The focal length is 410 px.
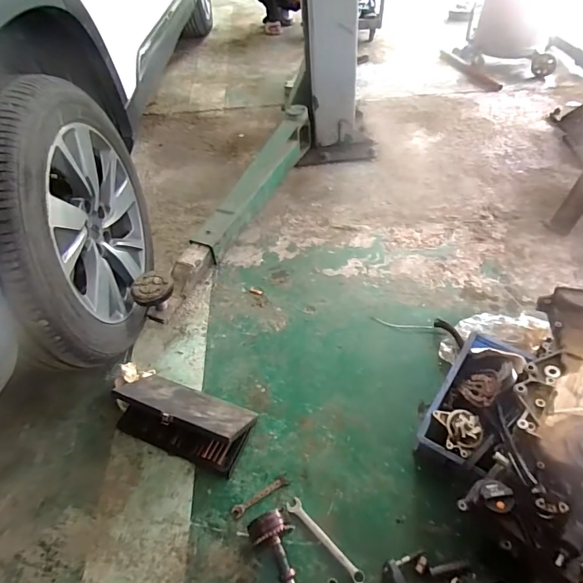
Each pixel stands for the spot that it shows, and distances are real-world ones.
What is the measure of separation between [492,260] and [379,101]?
115.7cm

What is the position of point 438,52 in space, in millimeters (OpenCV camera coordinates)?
(827, -1341, 2292)

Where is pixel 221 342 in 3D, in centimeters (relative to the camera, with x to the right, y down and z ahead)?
(-20.2, 14.6, 117.3)

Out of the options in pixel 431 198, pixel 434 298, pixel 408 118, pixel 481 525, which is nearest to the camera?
pixel 481 525

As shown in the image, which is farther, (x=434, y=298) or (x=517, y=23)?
(x=517, y=23)

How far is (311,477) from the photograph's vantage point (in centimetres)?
90.4

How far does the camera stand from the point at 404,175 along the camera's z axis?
163.3 centimetres

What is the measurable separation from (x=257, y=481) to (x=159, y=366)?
0.42 meters

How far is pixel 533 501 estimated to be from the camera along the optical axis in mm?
701

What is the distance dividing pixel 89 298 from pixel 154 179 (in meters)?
0.96

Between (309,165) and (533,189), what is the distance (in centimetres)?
83.5

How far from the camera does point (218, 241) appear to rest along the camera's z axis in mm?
1304

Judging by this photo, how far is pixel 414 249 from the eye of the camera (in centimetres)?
132.2

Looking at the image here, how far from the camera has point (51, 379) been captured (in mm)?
973

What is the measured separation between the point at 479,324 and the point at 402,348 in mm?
208

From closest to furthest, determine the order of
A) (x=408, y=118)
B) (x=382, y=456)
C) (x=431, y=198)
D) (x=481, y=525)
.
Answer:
(x=481, y=525) < (x=382, y=456) < (x=431, y=198) < (x=408, y=118)

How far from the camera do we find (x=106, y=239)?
1.08 meters

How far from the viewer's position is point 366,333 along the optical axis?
3.767 ft

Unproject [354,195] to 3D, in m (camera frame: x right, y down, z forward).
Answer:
(0.244, -0.368, 1.569)

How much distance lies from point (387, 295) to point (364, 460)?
49.0 centimetres

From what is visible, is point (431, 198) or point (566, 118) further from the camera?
point (566, 118)

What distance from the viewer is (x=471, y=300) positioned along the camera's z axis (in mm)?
1179

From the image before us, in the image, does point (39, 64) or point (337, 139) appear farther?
point (337, 139)
